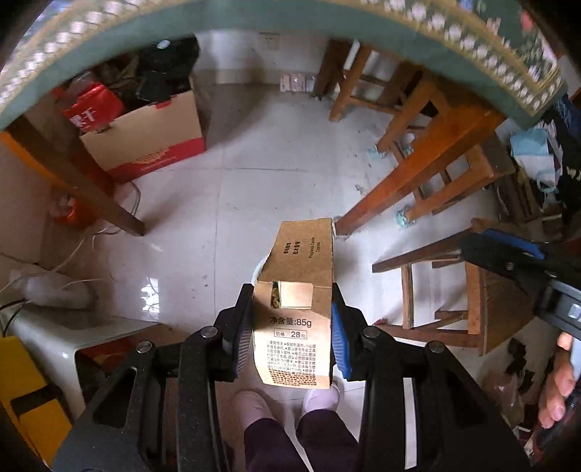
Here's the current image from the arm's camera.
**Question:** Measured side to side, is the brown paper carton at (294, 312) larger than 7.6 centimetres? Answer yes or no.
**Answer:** No.

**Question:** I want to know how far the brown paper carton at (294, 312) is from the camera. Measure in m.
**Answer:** Estimated at 0.095 metres.

